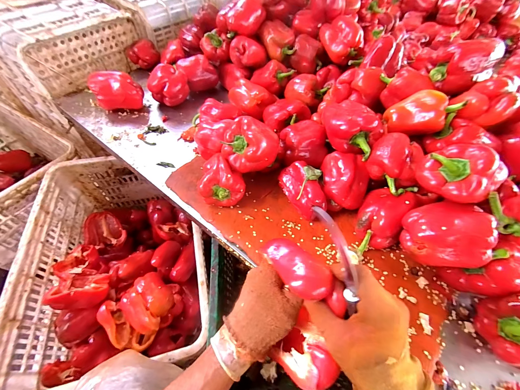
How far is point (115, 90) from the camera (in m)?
0.528
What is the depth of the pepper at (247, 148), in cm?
40.1
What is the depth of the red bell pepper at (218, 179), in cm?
42.3
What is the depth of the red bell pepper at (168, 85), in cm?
59.3
